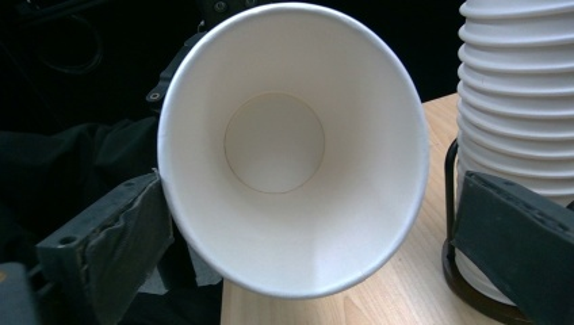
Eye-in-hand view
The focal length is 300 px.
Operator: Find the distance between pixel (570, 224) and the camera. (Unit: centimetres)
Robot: ~5.9 cm
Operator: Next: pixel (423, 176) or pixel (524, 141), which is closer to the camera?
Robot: pixel (423, 176)
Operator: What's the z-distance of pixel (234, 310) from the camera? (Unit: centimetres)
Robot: ~29.8 cm
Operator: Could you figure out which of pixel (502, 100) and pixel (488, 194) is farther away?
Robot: pixel (502, 100)
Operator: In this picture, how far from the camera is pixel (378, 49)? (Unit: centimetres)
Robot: ~9.1 cm
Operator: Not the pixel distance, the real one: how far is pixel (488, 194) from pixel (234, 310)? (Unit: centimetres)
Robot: ~28.7 cm
